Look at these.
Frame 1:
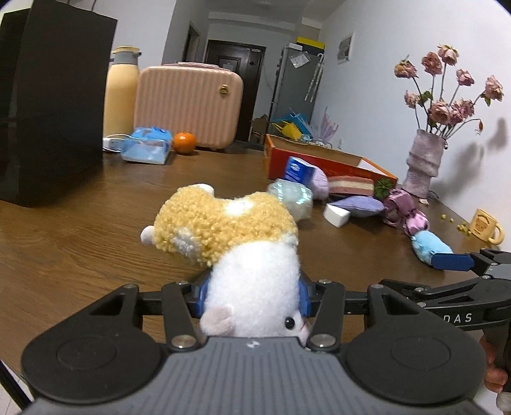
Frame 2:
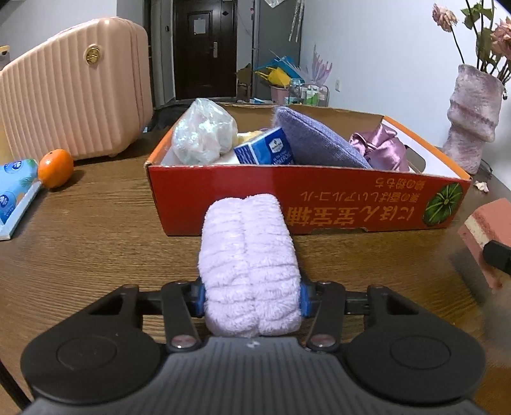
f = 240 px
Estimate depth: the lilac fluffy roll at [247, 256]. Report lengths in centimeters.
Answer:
approximately 12.3 centimeters
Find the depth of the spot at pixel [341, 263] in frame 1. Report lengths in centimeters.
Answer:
approximately 27.5 centimeters
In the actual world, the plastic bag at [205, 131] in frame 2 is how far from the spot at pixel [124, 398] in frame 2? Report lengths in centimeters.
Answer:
approximately 20.0 centimeters
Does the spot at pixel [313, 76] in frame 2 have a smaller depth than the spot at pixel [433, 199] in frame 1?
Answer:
no
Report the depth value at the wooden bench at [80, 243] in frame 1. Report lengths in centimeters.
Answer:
approximately 21.0 centimeters
